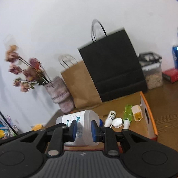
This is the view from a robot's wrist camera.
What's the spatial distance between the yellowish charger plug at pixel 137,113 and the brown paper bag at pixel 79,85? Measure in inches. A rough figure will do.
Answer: 15
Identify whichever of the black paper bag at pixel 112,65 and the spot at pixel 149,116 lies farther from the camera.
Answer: black paper bag at pixel 112,65
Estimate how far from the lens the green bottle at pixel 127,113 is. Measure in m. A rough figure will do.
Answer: 0.35
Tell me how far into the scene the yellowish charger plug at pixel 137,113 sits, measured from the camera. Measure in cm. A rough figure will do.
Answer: 31
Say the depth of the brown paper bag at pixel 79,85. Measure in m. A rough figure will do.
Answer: 0.61
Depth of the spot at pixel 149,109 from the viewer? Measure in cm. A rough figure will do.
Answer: 25
